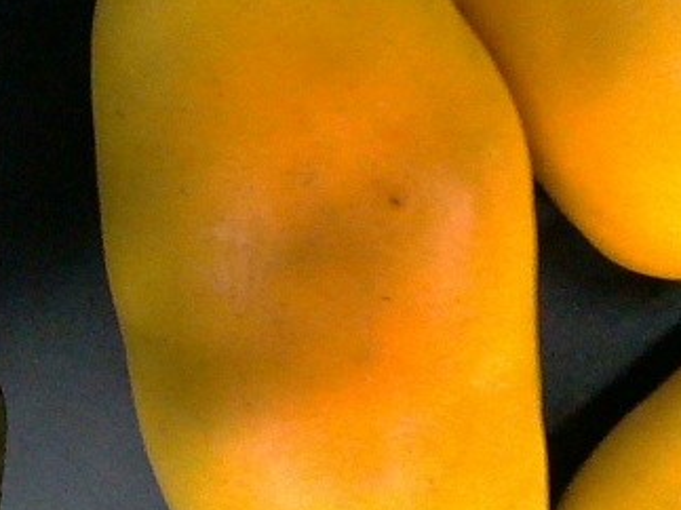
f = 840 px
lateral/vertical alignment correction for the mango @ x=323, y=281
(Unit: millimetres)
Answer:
Shift 3mm left and 13mm up.
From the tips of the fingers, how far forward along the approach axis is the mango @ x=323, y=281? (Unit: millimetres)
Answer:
Around 9mm to go.
